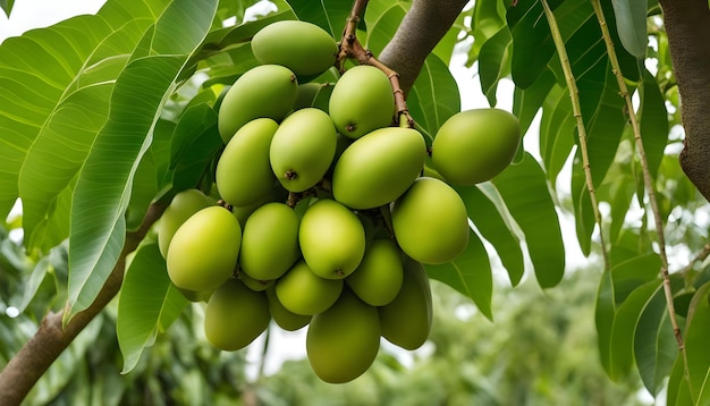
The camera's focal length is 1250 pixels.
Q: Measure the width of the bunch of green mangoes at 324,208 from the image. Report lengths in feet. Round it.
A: 1
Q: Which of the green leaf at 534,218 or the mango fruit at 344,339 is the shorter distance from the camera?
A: mango fruit
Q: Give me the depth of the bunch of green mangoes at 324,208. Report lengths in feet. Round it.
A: 4
